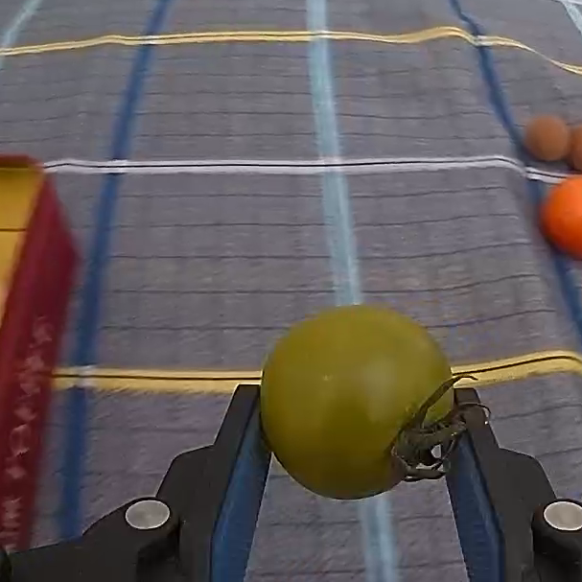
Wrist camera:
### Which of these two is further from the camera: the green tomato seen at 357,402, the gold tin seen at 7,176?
the gold tin

